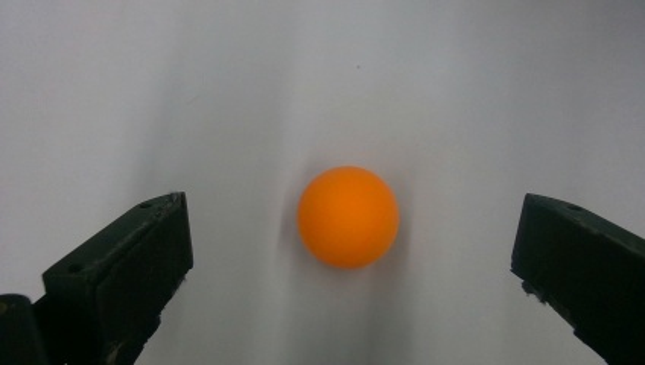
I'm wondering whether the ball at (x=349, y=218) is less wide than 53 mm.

Yes

